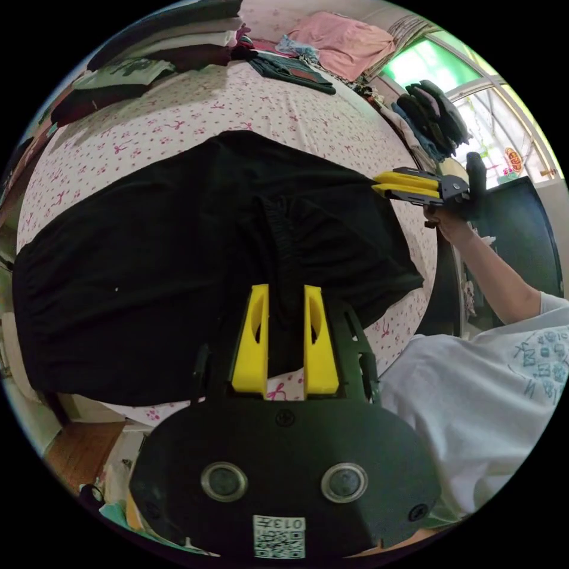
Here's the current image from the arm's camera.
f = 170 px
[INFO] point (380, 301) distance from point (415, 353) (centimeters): 18.6
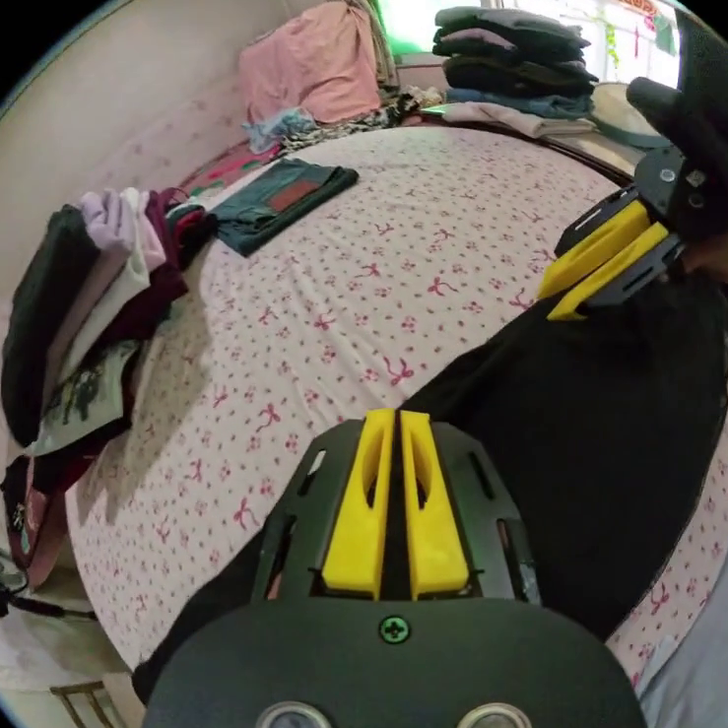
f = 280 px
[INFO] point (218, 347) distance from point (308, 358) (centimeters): 17.7
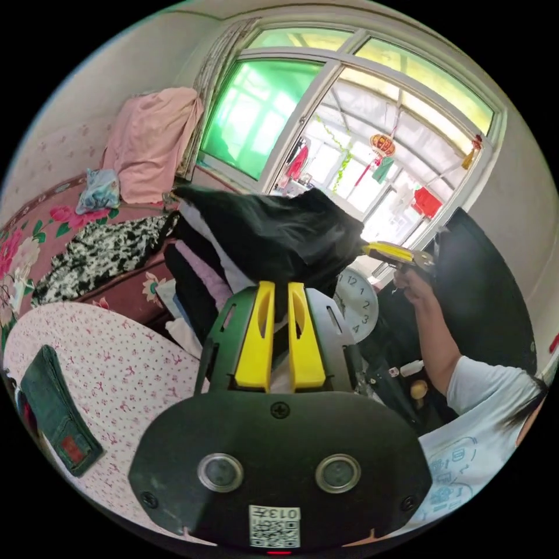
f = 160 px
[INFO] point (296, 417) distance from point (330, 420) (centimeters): 1.2
